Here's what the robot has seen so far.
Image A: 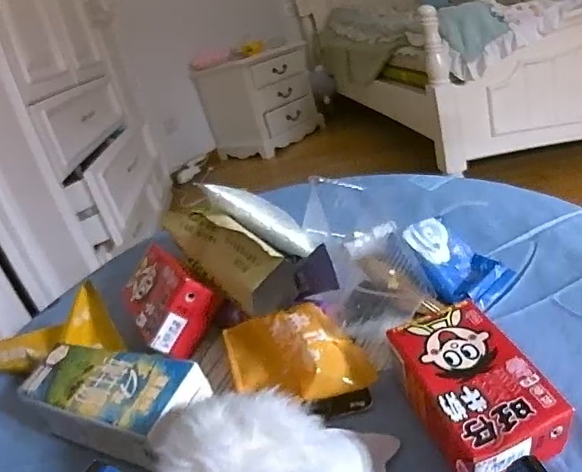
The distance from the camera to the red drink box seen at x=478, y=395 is 6.7 in.
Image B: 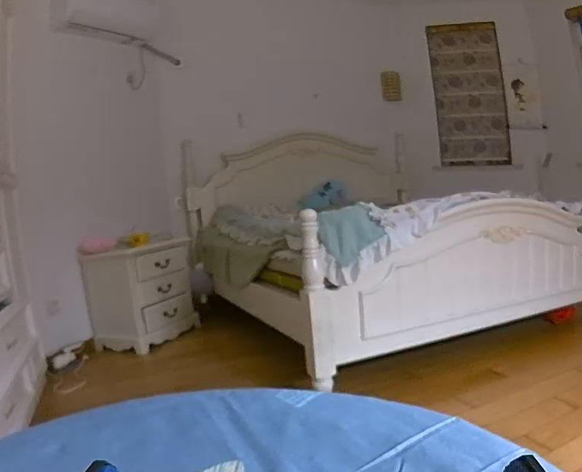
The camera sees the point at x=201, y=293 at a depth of 120.7 in.
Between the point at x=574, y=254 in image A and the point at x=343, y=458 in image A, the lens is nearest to the point at x=343, y=458 in image A.
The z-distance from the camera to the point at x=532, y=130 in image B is 144.6 in.
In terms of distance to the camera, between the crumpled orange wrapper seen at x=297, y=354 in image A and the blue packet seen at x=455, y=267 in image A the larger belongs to the blue packet.
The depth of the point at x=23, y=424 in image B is 57.8 in.
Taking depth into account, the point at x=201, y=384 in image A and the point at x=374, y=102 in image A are 85.9 in apart.
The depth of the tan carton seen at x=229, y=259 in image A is 11.5 in.
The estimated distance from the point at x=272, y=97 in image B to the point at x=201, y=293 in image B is 65.5 in.
